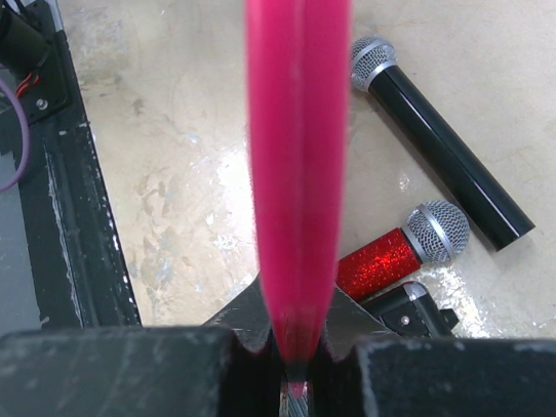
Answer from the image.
From where this photo was taken, how far away is point column 409, row 47, in metres? Format: JSON -> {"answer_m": 0.400}
If you measured straight from point column 428, row 45 to point column 104, row 102 with a ruler, what would you get, in metres? Format: JSON -> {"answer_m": 0.388}
From the camera, how far is point column 428, row 45, in metres? Format: JSON -> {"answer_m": 0.395}
Check whether the distance from the camera to point column 117, row 124 exceeds 0.2 metres. Format: JSON -> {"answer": true}
Need depth of point column 104, row 102 from the camera. (Unit: metres) Format: JSON -> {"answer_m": 0.516}
How far does point column 117, row 124 sit from point column 409, row 47, in metres? Format: JSON -> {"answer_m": 0.347}
